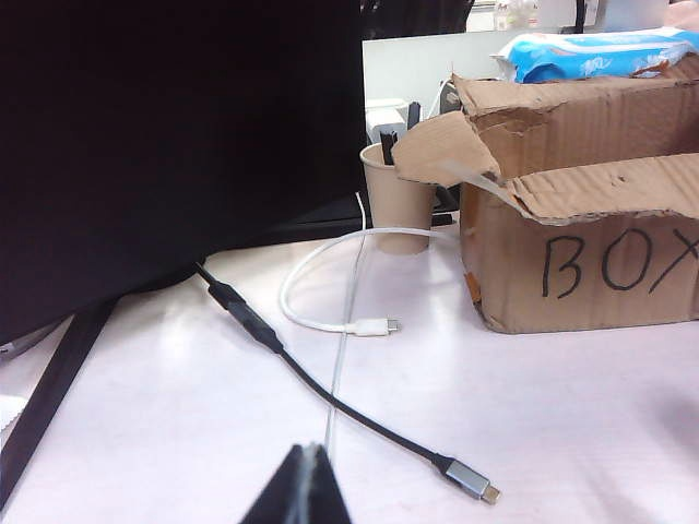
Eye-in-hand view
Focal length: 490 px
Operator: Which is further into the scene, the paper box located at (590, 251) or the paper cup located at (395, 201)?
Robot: The paper cup.
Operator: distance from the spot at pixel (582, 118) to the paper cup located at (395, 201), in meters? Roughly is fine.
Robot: 0.16 meters.
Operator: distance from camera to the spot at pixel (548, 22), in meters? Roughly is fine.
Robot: 0.64 meters.
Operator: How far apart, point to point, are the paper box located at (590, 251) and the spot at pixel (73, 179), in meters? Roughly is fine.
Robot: 0.34 meters.
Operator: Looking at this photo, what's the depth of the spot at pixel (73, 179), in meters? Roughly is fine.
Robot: 0.32 meters.
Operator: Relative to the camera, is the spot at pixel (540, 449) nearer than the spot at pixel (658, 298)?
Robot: Yes.
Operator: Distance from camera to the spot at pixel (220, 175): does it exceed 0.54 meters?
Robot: No.
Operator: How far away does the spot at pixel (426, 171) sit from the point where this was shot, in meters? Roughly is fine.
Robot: 0.31 meters.
